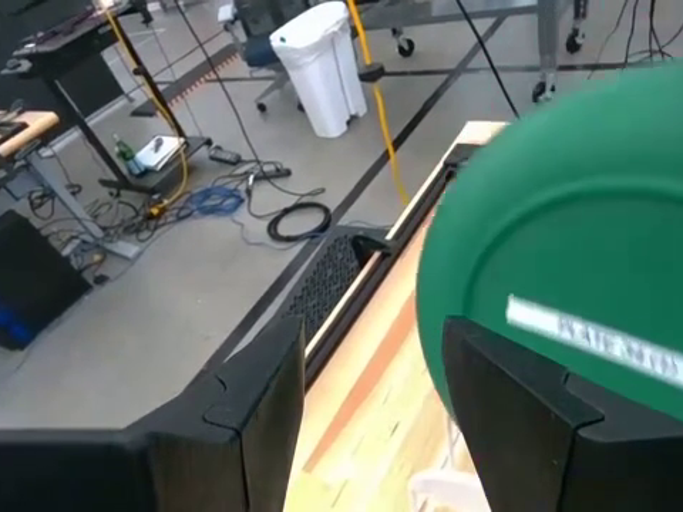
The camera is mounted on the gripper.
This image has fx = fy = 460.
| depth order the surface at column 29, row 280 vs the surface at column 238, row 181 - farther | the surface at column 238, row 181 |
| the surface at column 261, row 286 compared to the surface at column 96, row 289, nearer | the surface at column 261, row 286 |
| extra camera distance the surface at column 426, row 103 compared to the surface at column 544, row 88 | 37 centimetres |
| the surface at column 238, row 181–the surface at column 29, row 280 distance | 126 centimetres |
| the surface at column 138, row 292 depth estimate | 238 centimetres |
